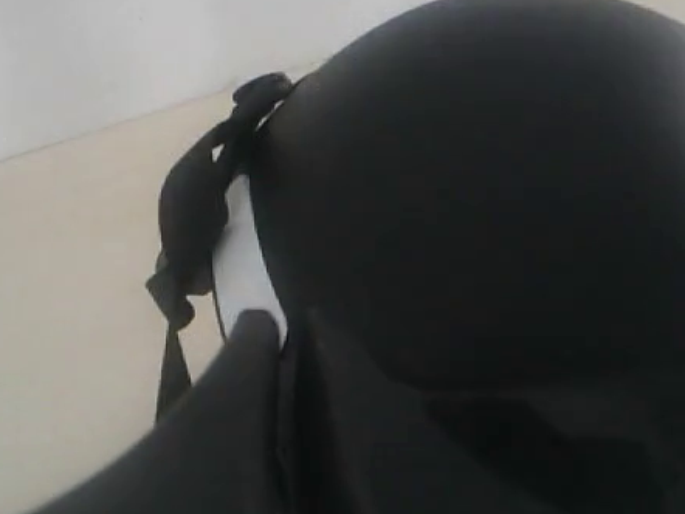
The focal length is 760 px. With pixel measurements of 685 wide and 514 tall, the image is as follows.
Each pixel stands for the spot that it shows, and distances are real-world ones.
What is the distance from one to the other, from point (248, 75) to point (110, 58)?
0.142m

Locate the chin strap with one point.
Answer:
(192, 192)

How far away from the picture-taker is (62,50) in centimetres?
58.6

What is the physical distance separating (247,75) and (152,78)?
96 millimetres

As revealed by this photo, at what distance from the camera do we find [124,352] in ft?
1.842

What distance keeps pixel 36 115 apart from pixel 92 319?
0.189m

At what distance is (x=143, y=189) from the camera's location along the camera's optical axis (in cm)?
64.5

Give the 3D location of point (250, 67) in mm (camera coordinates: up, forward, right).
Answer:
(180, 706, -87)

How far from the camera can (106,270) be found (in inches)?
23.58

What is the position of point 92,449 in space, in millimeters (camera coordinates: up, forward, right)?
(-130, 522, -169)

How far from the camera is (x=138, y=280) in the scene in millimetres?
596

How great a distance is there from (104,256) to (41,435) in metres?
0.147

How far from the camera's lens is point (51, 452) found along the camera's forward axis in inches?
20.42

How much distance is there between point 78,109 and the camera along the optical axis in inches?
25.40

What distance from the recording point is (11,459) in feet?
1.689
